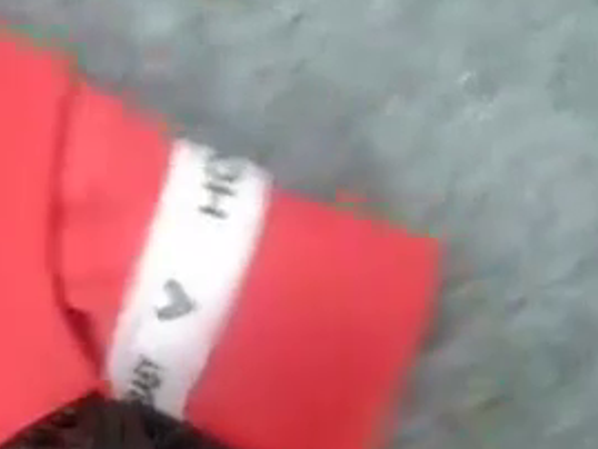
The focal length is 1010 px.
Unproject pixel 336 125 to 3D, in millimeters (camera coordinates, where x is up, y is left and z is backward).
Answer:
(11, -4, -112)

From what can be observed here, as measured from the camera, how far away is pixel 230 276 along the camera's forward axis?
0.12 metres

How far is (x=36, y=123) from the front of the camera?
0.11 meters

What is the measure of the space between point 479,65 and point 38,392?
63 millimetres

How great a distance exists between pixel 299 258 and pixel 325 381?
0.02 m

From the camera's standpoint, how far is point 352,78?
11.0cm

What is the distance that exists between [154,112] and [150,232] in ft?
0.04

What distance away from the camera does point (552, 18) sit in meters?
0.11

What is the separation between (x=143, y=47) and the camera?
0.11 meters

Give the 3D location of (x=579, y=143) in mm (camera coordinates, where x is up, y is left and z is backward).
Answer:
(9, -30, -115)

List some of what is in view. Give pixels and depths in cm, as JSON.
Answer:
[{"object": "little label", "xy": [187, 278], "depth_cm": 11.5}]

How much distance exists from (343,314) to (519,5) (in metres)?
0.04

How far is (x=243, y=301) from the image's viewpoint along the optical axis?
0.383 feet

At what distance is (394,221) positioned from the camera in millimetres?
116

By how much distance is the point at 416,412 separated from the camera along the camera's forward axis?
125 millimetres
